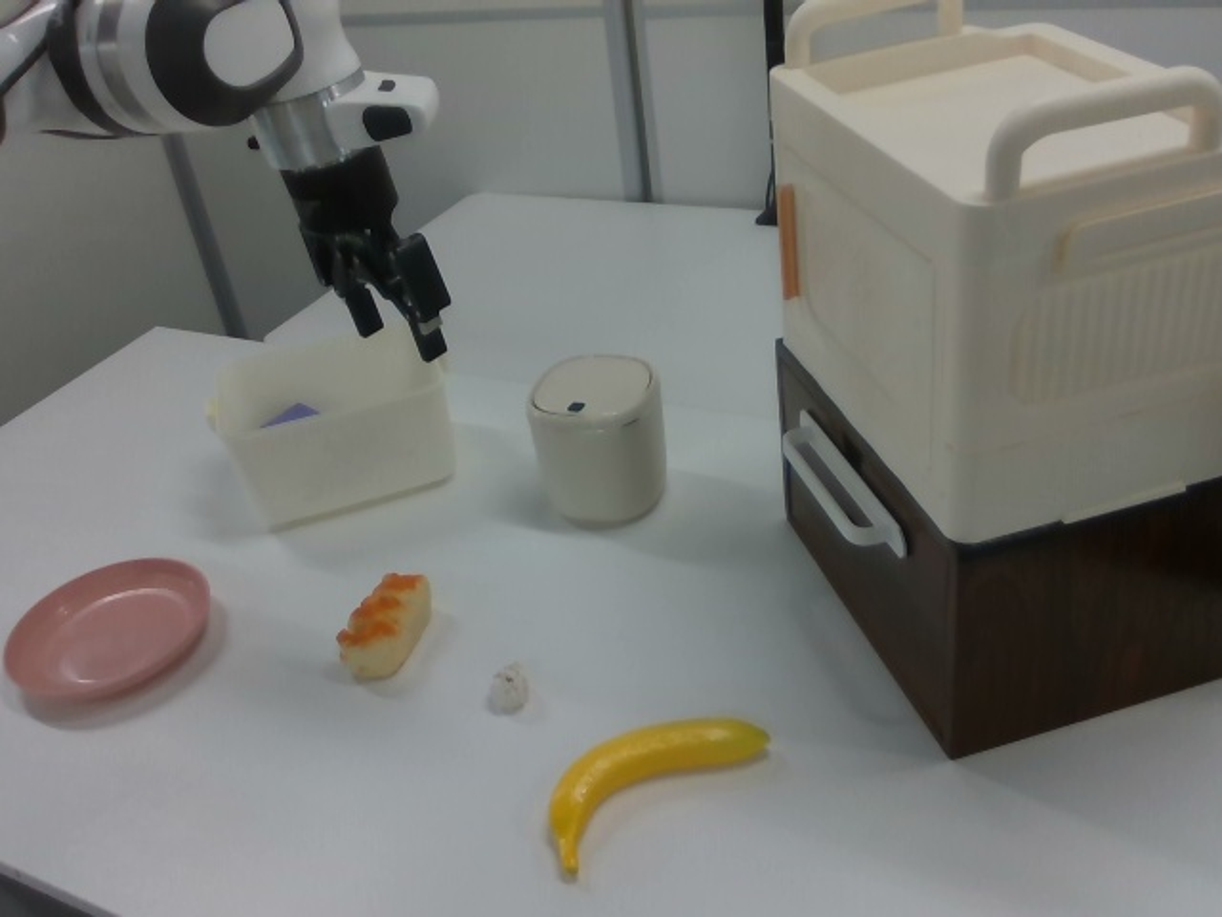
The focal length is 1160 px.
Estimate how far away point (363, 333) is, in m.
0.964
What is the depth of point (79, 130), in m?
0.764
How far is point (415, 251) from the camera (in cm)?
84.5
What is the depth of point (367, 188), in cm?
83.9
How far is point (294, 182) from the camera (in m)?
0.832
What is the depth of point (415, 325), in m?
0.885
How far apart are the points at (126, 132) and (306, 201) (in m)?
0.128
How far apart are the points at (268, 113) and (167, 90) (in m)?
0.104
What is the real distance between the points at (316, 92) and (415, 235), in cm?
11.9
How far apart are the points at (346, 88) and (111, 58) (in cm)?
15.7
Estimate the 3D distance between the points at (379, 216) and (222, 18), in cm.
18.9
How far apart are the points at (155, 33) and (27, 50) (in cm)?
10.9
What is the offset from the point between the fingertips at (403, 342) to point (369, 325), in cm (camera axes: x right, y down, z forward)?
-3.3, -1.7, 2.4
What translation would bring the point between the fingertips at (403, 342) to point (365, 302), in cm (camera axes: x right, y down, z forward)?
-3.4, -3.5, 1.6
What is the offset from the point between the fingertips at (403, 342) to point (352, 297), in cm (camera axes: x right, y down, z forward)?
-4.3, -3.8, 0.7
